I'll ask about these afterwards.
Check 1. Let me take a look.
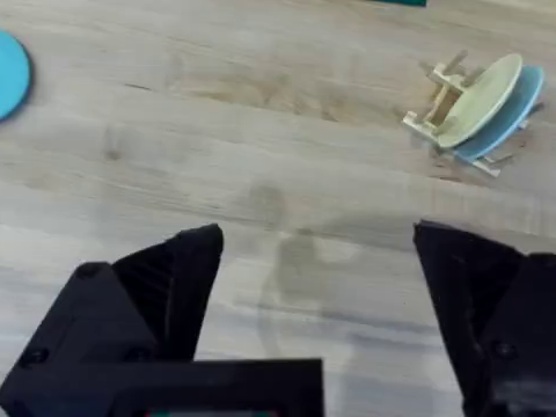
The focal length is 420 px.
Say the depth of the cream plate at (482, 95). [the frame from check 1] The distance between the camera and the cream plate at (482, 95) comes out to 41.5 cm.
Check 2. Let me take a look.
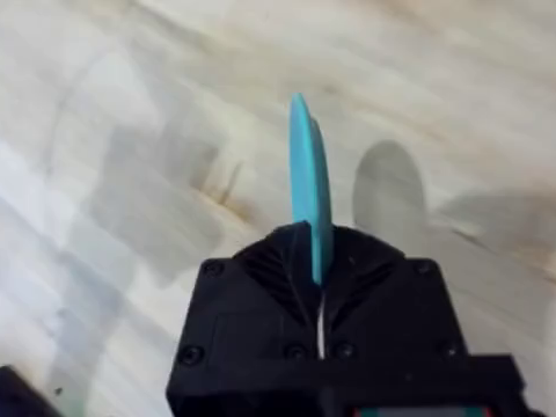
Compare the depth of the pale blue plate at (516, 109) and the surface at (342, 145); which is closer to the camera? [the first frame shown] Looking at the pale blue plate at (516, 109) and the surface at (342, 145), the camera sits closer to the pale blue plate at (516, 109).
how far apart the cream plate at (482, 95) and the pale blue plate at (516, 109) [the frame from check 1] Going straight from the cream plate at (482, 95) to the pale blue plate at (516, 109) covers 4.6 cm.
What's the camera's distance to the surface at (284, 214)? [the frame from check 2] The surface at (284, 214) lies at roughly 39.5 cm from the camera.
